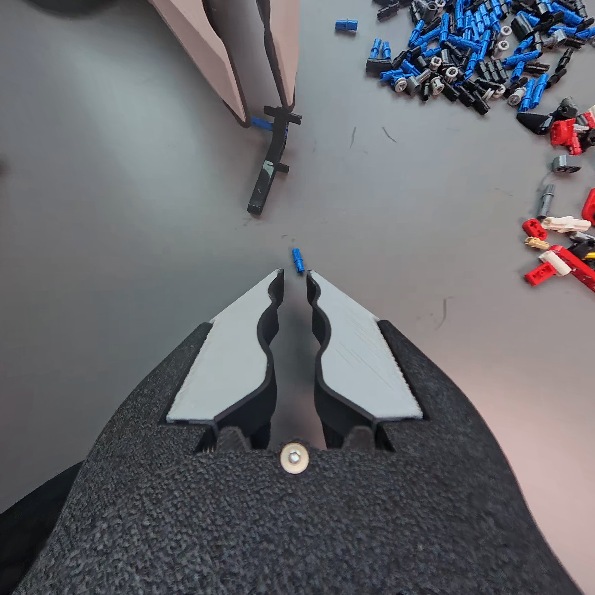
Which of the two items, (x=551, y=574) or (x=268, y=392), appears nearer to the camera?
(x=551, y=574)

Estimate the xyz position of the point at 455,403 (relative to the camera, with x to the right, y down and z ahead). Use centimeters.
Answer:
(4.2, 2.8, 6.7)

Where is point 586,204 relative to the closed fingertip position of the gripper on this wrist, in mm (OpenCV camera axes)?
(190, -46, 11)

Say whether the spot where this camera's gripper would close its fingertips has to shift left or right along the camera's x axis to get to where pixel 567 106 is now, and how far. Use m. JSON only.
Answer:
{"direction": "right", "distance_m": 0.180}

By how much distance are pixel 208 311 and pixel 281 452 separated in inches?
4.66

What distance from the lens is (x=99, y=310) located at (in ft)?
0.511

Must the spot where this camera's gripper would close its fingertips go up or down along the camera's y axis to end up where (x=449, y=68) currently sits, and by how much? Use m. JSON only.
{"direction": "up", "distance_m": 0.141}

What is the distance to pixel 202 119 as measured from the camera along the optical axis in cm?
17.2

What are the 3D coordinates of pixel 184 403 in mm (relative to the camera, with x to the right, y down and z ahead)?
(-30, 28, 66)

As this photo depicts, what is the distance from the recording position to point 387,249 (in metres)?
0.162

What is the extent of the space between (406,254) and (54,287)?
0.225 meters

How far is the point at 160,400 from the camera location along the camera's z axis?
0.220 ft

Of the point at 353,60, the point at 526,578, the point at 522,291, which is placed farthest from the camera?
the point at 353,60

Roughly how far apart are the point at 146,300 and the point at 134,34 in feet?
0.635

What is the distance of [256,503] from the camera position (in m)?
0.045

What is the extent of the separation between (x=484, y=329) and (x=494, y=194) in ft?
0.299

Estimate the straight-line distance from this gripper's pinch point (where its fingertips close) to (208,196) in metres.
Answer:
0.081

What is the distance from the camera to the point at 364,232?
0.163 meters

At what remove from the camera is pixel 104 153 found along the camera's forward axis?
0.169m

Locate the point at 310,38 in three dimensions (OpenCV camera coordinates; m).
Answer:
(0.009, -0.187, 0.181)

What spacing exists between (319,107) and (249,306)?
15.7 cm

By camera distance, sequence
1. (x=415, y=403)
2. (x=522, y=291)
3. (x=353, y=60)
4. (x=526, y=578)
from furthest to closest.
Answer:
(x=353, y=60) → (x=522, y=291) → (x=415, y=403) → (x=526, y=578)

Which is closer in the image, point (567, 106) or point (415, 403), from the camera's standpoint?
point (415, 403)

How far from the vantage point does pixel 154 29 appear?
0.592ft

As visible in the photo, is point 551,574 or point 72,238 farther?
point 72,238

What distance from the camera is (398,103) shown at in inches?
6.89

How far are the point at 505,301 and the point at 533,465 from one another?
9.6 cm
